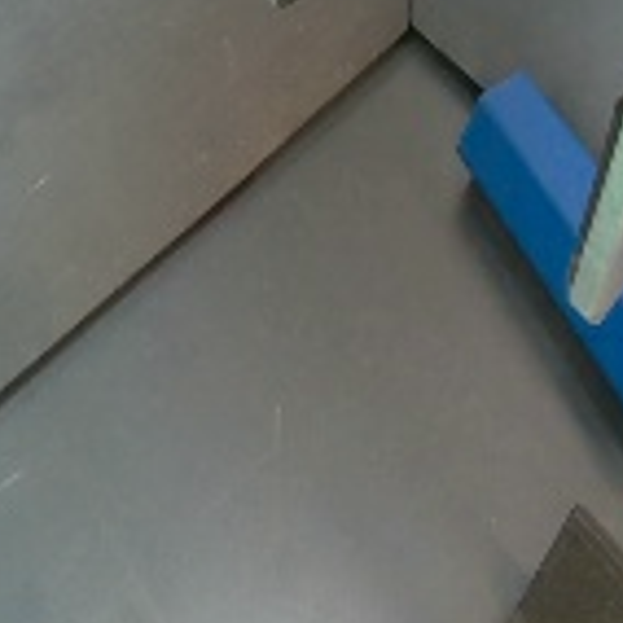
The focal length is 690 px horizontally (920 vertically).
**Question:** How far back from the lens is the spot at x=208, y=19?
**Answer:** 34.5 centimeters

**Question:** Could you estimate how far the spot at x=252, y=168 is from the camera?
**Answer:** 36.4 centimeters

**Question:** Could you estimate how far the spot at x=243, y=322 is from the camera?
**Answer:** 33.6 centimeters

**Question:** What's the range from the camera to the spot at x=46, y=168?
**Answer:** 32.4 centimeters

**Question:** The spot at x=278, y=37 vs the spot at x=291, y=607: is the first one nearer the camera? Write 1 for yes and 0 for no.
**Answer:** 0

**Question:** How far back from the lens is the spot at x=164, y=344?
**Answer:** 33.6 centimeters

